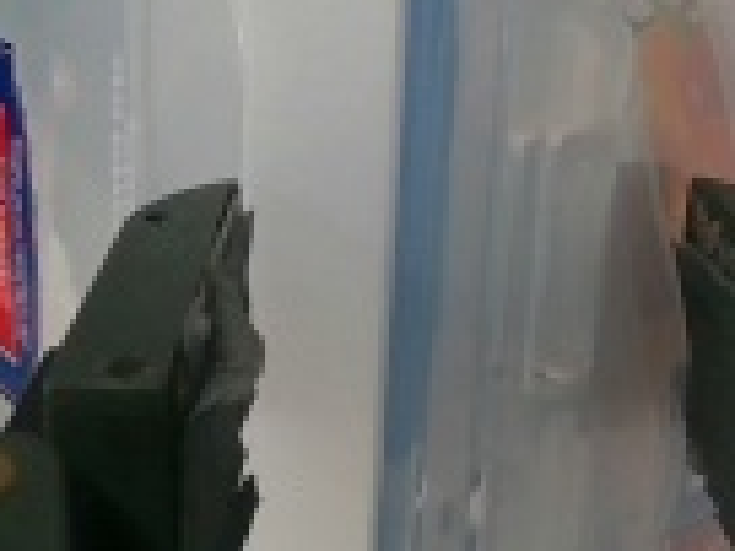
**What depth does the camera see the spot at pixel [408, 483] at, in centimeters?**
8.6 centimeters

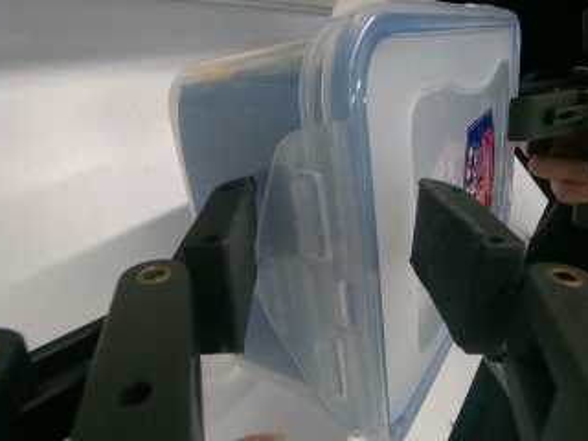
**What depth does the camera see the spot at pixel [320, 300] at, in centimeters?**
11.0 centimeters

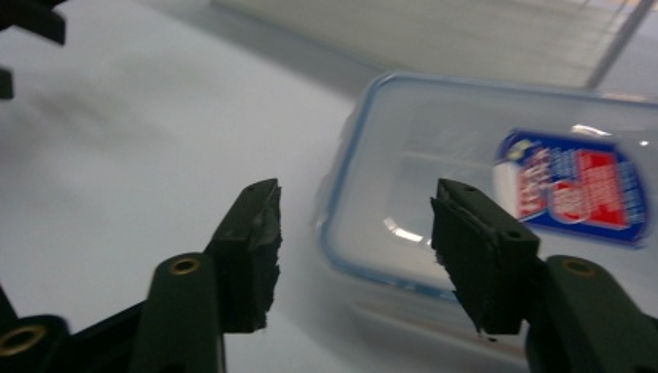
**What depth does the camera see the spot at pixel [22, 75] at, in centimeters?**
34.7 centimeters

